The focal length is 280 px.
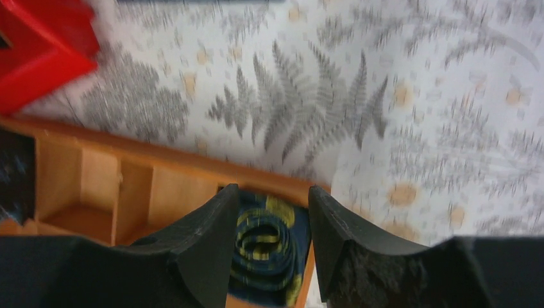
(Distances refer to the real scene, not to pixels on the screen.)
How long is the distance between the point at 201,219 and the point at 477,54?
0.23 metres

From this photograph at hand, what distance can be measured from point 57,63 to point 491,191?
371 mm

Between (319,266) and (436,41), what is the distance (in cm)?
19.4

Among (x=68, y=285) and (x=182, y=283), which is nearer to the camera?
(x=68, y=285)

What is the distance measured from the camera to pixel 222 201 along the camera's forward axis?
115mm

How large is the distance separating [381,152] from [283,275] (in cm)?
12.5

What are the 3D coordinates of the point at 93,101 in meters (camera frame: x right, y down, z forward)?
(-0.184, -0.056, 0.280)

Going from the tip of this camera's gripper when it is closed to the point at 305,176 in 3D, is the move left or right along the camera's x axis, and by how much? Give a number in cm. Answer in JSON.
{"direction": "right", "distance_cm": 2.8}

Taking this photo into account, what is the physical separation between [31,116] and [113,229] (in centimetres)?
17.2

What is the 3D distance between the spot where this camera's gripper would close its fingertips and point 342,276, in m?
0.08

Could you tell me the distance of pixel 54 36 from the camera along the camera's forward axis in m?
0.21

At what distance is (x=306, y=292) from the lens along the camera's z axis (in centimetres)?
20.3

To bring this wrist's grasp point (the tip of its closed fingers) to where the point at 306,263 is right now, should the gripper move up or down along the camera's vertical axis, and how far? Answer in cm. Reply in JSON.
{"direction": "down", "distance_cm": 5.4}

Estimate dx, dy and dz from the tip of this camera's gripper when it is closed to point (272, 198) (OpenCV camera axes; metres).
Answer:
(0.000, 0.010, 0.039)

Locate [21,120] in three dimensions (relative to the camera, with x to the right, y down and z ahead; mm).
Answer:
(-242, -35, 262)

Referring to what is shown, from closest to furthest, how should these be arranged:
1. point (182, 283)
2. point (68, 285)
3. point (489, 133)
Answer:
point (68, 285), point (182, 283), point (489, 133)

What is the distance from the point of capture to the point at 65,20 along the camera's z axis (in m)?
0.23

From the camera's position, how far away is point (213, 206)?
0.11 meters

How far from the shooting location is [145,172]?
0.26m

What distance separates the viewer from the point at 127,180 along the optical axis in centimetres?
24.2

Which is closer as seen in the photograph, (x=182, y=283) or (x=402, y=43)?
(x=182, y=283)

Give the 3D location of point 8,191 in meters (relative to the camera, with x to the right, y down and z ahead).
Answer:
(-0.232, 0.030, 0.239)

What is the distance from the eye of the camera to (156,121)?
268 mm

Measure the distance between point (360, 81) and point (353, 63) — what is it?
0.01m

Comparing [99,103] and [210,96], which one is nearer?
[210,96]

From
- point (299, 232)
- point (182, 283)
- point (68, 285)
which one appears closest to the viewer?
point (68, 285)

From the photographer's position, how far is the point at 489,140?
211mm
